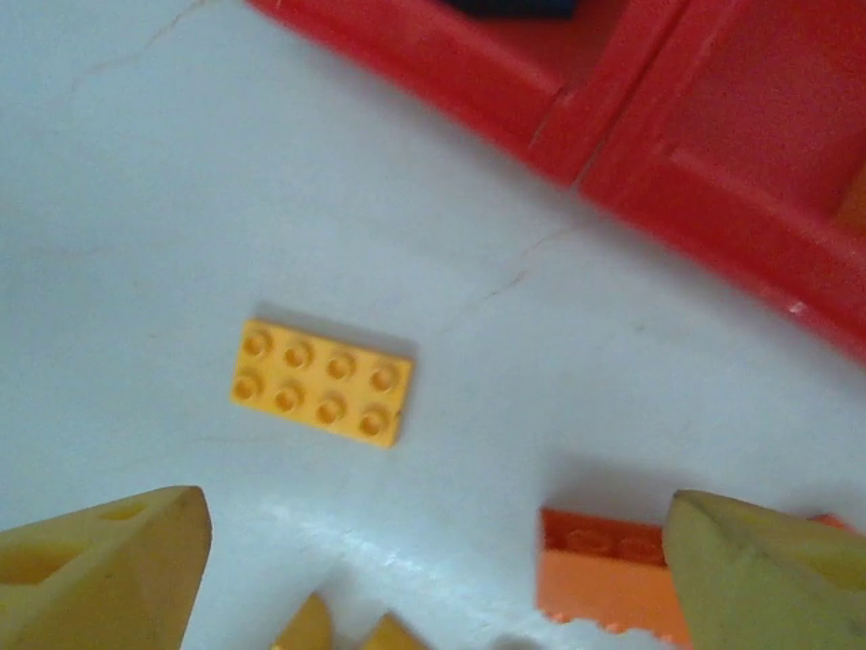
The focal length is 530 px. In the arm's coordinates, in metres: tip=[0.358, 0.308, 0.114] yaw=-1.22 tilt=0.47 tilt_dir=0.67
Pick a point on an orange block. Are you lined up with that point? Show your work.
Orange block: pixel (602, 569)
Spot straight below the gripper: (479, 415)
Error right in the image: about 0.038 m
Error up in the image: about -0.038 m
Image right, in the arm's axes = (cos(yaw), sin(yaw)) = (cos(-1.22), sin(-1.22)) = (0.344, -0.939)
Image up, in the arm's axes = (-sin(yaw), cos(yaw)) = (0.939, 0.344)
Move = error right * image right + error up * image up = 0.038 * (0.344, -0.939) + (-0.038) * (0.939, 0.344) = (-0.023, -0.049) m
New position = tip + move = (0.358, 0.308) + (-0.023, -0.049) = (0.335, 0.259) m
Length of the move = sqrt((-0.023)^2 + (-0.049)^2) = 0.054 m
Lined up (within 0.02 m)? 0.054 >= 0.02, so no
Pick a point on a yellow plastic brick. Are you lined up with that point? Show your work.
Yellow plastic brick: pixel (311, 379)
Spot straight below the gripper: (479, 415)
Error right in the image: about -0.058 m
Error up in the image: about 0.012 m
Image right, in the arm's axes = (cos(yaw), sin(yaw)) = (cos(-1.22), sin(-1.22)) = (0.344, -0.939)
Image up, in the arm's axes = (-sin(yaw), cos(yaw)) = (0.939, 0.344)
Move = error right * image right + error up * image up = -0.058 * (0.344, -0.939) + 0.012 * (0.939, 0.344) = (-0.009, 0.059) m
New position = tip + move = (0.358, 0.308) + (-0.009, 0.059) = (0.349, 0.367) m
Length of the move = sqrt((-0.009)^2 + 0.059^2) = 0.060 m
Lined up (within 0.02 m)? 0.060 >= 0.02, so no
